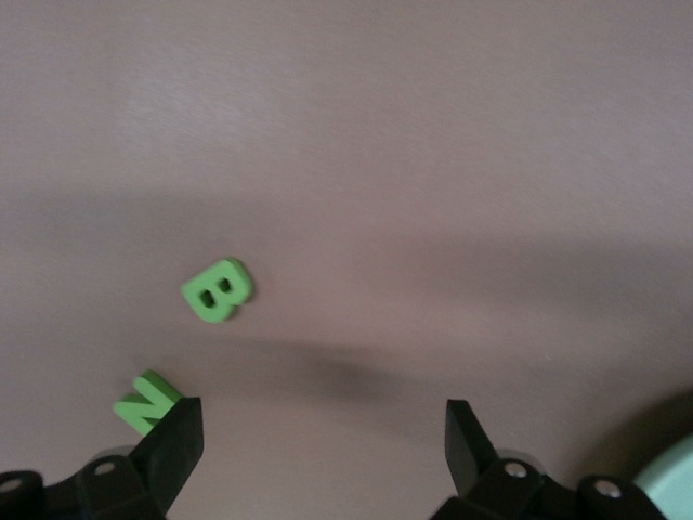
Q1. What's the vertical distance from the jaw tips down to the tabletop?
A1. 55mm

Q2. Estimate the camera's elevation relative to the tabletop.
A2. 202mm

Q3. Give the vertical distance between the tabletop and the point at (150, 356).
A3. 0mm

